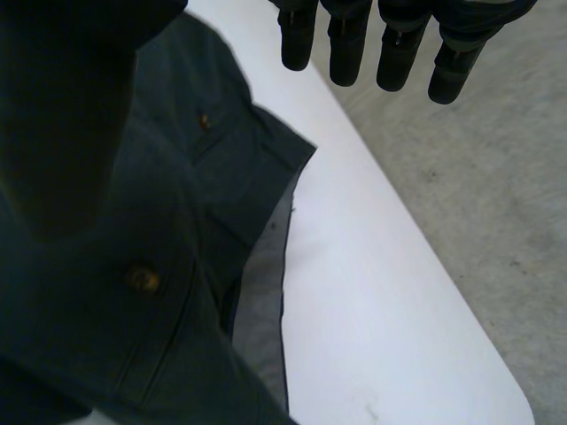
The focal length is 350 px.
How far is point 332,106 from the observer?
0.699m

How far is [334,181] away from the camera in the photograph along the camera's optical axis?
538mm

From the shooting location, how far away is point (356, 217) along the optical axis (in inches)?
20.68

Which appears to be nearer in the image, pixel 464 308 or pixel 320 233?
pixel 320 233

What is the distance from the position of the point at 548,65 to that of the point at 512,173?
164 mm

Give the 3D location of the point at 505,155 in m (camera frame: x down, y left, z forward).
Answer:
(-0.088, -0.366, 0.563)

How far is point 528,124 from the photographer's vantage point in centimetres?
53.7

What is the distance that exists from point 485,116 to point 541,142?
0.091 m

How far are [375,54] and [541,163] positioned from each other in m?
0.347

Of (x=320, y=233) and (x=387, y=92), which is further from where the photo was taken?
(x=387, y=92)

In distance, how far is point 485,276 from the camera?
2.007ft

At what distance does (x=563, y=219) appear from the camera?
0.528 metres

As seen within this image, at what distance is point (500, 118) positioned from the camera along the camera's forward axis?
1.834 feet

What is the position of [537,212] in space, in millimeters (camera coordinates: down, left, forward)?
(4, -407, 548)

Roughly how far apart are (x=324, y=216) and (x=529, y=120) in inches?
14.32

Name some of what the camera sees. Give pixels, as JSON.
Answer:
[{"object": "brown button", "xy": [142, 277]}]

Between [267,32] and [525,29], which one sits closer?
[525,29]

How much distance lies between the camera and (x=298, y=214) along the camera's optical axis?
17.02 inches
